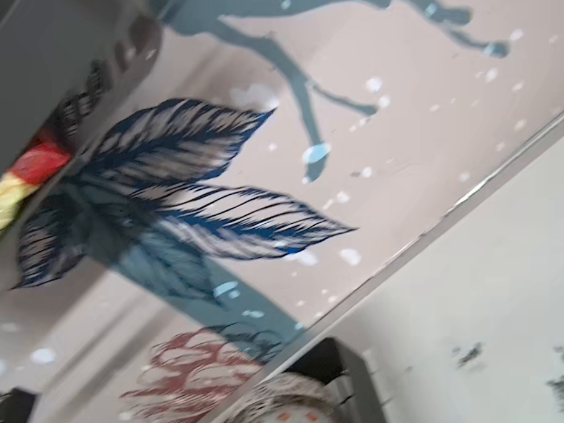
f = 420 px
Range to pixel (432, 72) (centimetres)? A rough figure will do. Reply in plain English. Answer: Pixel (432, 72) sits 42 cm from the camera.
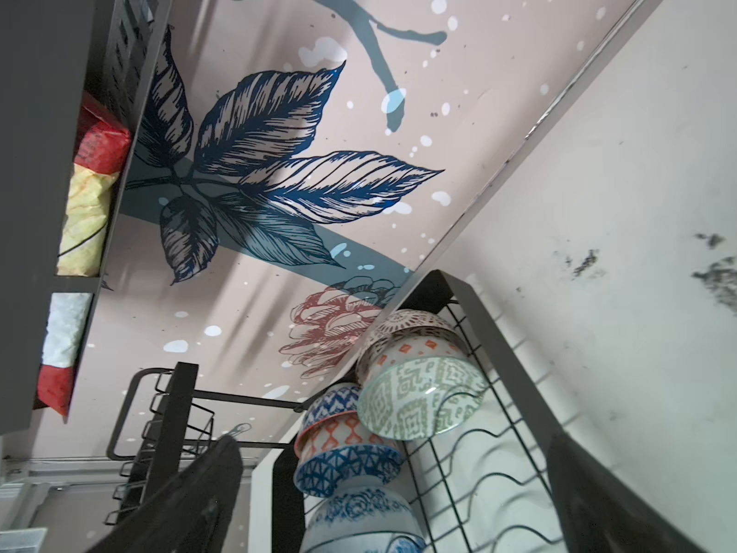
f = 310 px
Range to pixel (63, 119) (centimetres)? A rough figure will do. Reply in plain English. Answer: Pixel (63, 119) sits 16 cm from the camera.
